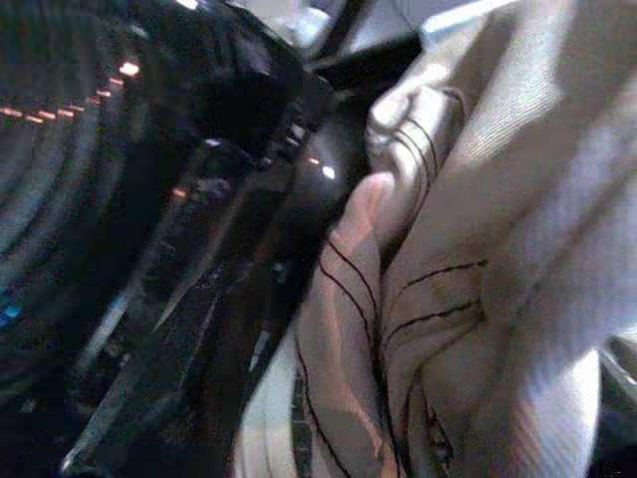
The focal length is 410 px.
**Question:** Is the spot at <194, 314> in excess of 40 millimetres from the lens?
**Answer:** yes

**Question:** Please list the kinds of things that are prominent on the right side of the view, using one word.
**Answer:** Fabric

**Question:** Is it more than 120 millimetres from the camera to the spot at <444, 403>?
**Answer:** no

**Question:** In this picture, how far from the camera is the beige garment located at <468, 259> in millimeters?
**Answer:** The beige garment located at <468, 259> sits 78 millimetres from the camera.

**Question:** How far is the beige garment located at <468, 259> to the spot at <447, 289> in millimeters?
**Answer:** The distance from the beige garment located at <468, 259> to the spot at <447, 289> is 7 millimetres.

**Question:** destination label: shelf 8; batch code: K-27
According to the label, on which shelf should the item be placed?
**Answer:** The item should be placed on shelf 8.

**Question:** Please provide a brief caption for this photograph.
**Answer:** Crumpled, pale cloth lies beside a glossy black object in a close-up view.

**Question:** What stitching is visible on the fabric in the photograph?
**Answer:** The fabric bears dark lines of stitching, some of which run in parallel pairs.

